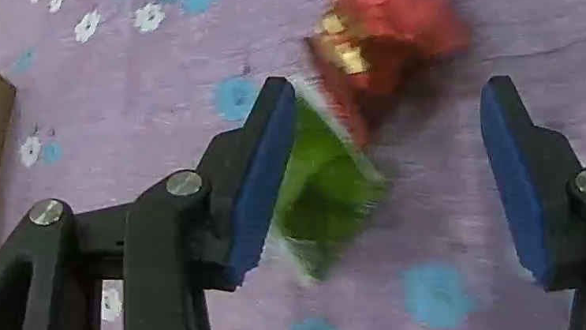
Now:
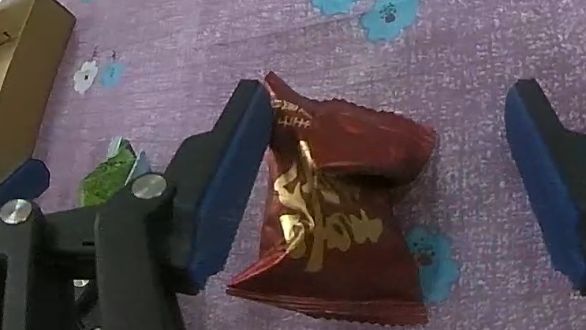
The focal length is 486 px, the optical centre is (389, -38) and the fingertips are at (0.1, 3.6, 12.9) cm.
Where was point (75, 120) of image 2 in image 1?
[24, 192]
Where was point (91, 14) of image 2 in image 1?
[28, 86]
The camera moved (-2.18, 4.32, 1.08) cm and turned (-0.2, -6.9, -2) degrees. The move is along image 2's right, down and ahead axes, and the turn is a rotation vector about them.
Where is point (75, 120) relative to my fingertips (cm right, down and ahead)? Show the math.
Match in image 1: (24, 192)
Lens distortion: too large to triangulate
Depth ≈ 22.7 cm
Right of the camera ≈ -18.2 cm
Down from the camera ≈ 9.2 cm
Offset = (right, down, depth) - fingertips = (-18.2, 9.2, 22.7) - (0.1, 3.6, 12.9) = (-18.3, 5.6, 9.8) cm
Is that point where the fingertips would close? no
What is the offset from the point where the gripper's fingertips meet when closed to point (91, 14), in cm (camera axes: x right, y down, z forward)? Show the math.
Match in image 1: (28, 86)
Lens distortion: too large to triangulate
Depth ≈ 28.4 cm
Right of the camera ≈ -20.3 cm
Down from the camera ≈ 3.6 cm
Offset = (right, down, depth) - fingertips = (-20.3, 3.6, 28.4) - (0.1, 3.6, 12.9) = (-20.4, 0.0, 15.5) cm
Is that point where the fingertips would close? no
